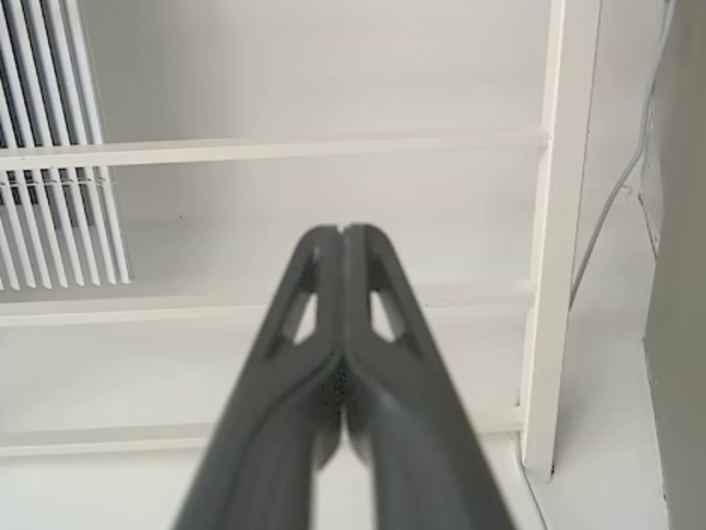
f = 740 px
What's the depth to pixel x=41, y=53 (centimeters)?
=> 75.4
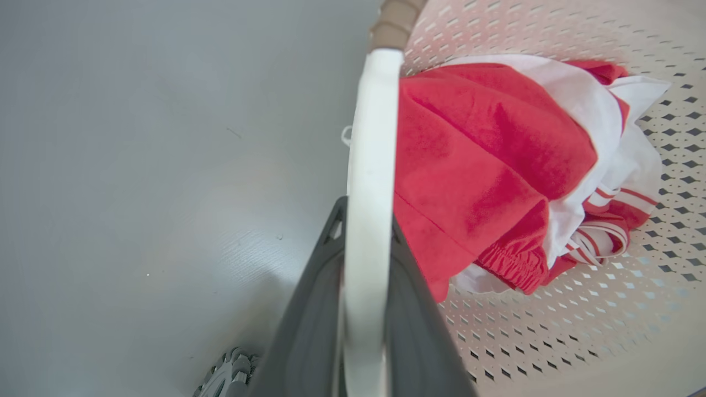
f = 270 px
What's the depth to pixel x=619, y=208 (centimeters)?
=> 21.5
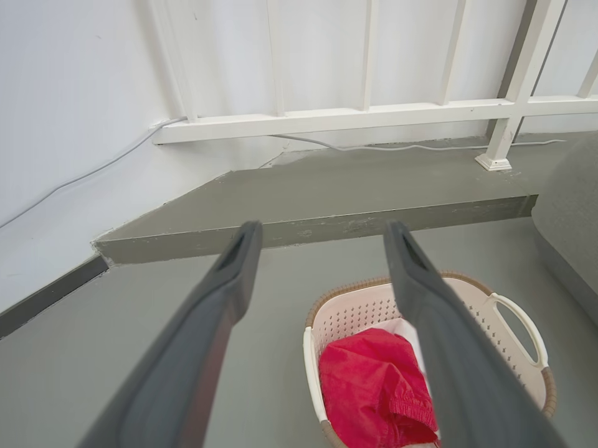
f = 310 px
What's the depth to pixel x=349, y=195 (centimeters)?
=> 75.9
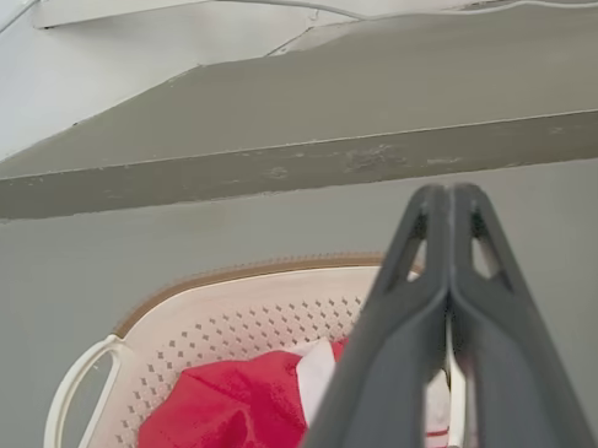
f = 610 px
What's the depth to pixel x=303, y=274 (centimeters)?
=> 53.3
